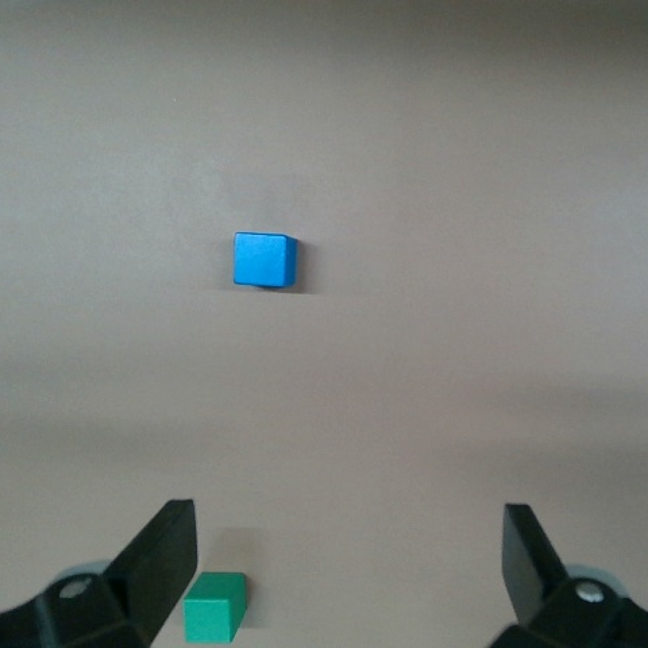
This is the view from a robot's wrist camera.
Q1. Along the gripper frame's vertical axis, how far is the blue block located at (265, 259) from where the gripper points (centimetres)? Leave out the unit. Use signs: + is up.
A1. 8.3

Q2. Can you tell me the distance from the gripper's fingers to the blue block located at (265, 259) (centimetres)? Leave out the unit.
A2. 36.4

